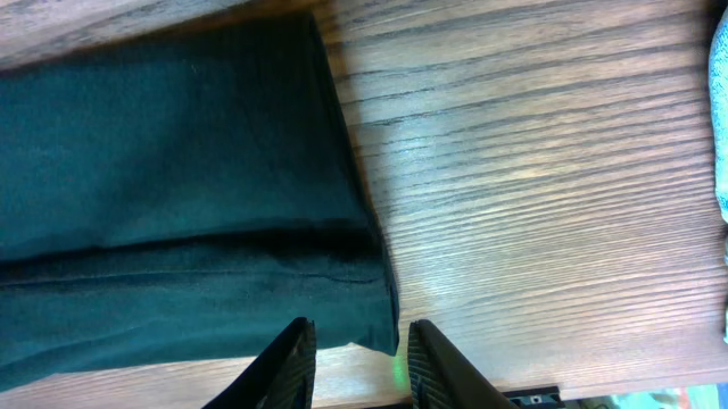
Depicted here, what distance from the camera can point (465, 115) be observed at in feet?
0.399

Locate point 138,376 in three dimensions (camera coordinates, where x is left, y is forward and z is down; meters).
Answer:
(0.173, 0.284, 0.135)

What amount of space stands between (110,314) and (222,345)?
0.070 meters

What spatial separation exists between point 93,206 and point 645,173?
0.698 feet

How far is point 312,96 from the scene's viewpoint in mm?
109

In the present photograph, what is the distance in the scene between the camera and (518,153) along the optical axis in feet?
0.442

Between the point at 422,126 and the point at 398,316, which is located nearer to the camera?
the point at 422,126

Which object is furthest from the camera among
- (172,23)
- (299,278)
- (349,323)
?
(349,323)

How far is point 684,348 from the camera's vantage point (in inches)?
11.44

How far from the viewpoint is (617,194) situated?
6.04 inches

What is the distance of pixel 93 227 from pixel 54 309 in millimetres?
74

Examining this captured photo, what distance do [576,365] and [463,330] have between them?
14.0 centimetres

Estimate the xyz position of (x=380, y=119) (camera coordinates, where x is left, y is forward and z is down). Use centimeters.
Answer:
(-0.6, 12.2, -2.7)

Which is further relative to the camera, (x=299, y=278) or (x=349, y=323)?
(x=349, y=323)

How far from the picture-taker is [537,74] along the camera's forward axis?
0.112 metres

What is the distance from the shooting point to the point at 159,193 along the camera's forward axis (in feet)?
0.435

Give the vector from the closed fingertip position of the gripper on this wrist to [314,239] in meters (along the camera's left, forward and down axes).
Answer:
(0.019, 0.061, -0.020)

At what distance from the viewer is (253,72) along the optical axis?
0.335 feet

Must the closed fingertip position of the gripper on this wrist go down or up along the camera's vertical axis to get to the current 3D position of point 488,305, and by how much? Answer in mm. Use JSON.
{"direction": "down", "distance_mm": 26}

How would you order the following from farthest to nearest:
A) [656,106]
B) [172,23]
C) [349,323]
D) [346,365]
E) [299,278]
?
[346,365] > [349,323] > [299,278] > [656,106] > [172,23]

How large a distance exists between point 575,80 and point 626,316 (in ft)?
0.664

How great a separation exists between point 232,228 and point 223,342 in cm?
11.7

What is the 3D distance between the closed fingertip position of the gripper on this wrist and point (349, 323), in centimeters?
12.4

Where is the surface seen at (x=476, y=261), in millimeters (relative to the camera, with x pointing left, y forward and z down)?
(-58, 186, 30)

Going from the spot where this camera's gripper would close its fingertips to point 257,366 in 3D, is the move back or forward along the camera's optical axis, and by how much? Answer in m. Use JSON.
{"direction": "back", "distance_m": 0.028}

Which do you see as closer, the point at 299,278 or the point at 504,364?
the point at 299,278

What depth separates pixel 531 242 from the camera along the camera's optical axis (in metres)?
0.176
